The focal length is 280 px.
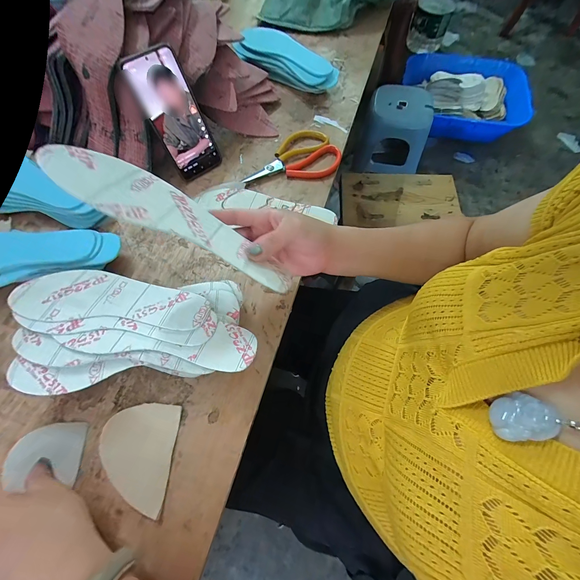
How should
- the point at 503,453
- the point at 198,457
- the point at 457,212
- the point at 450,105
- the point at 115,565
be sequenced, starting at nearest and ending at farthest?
the point at 503,453 < the point at 115,565 < the point at 198,457 < the point at 457,212 < the point at 450,105

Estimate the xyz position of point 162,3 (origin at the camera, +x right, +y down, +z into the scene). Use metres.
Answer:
(-0.179, -0.403, 0.392)

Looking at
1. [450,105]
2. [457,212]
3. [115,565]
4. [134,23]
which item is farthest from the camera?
[450,105]

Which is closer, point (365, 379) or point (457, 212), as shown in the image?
point (365, 379)

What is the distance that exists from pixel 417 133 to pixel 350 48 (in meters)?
0.657

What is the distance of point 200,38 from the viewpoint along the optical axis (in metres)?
0.426

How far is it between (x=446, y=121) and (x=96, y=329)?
169.2 centimetres

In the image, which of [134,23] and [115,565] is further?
[134,23]

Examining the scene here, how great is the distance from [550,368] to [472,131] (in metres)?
1.664

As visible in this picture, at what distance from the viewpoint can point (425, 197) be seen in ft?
2.574

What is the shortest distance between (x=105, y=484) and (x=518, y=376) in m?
0.396

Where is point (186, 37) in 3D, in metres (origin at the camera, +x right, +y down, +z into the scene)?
(-0.156, -0.381, 0.420)

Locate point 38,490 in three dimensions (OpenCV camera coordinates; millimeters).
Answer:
(-230, 183, 254)

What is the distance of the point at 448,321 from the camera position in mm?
223

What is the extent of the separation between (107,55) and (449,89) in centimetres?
163.3

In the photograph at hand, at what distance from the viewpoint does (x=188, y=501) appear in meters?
0.290

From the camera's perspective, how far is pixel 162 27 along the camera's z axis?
388 millimetres

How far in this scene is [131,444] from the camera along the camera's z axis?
0.306 metres

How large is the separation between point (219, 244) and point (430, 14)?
2.293 meters

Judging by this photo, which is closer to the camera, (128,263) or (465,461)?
(465,461)

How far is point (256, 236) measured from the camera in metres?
0.320

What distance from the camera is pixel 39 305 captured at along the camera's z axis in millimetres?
316

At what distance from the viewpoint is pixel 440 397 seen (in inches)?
8.19
